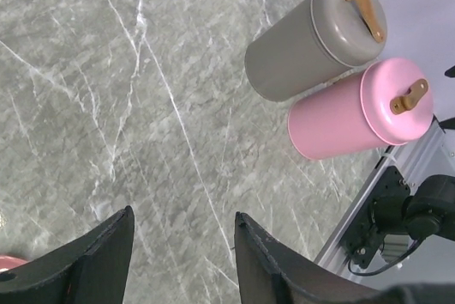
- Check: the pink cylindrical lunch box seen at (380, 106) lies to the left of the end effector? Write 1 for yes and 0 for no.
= 0
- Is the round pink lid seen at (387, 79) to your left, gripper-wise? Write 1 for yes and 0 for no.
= 0
